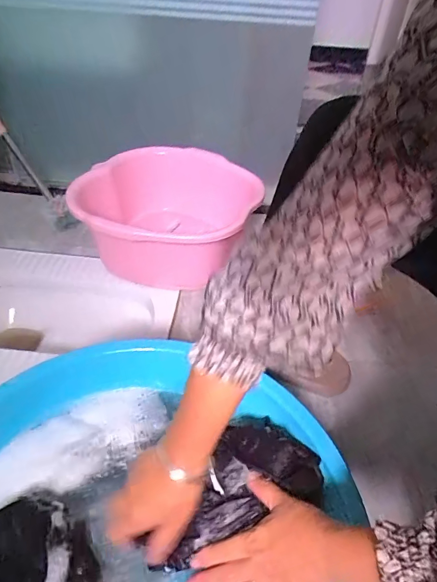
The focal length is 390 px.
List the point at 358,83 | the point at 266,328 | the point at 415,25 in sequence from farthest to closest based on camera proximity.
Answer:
1. the point at 358,83
2. the point at 266,328
3. the point at 415,25

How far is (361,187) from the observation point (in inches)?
9.56

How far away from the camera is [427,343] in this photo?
2.272 feet

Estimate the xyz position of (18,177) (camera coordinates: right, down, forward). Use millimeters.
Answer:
(-576, -327, 1123)

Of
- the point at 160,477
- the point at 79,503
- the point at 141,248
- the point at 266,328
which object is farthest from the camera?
the point at 141,248

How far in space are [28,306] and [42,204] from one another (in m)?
0.291

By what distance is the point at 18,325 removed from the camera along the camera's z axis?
2.937ft

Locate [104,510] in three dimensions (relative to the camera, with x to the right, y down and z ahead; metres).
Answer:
(-0.132, 0.254, 0.449)

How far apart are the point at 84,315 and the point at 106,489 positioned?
1.682 feet

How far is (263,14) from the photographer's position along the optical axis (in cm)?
87.1

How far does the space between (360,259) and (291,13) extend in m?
0.897

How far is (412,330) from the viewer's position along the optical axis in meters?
0.693

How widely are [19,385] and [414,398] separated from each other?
63.4 centimetres

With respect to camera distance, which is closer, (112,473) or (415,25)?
(415,25)

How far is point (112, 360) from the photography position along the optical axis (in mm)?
555

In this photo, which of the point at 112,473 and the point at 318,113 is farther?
the point at 112,473

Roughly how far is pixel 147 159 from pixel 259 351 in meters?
0.761

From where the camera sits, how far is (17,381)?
51.7 centimetres

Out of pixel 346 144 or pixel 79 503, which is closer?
pixel 346 144

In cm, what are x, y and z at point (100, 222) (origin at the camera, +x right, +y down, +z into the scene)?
(-22.4, -13.1, 74.0)

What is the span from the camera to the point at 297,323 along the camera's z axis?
326 mm

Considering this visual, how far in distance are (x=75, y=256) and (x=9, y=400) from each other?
0.503 metres

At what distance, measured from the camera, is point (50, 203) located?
3.196 feet
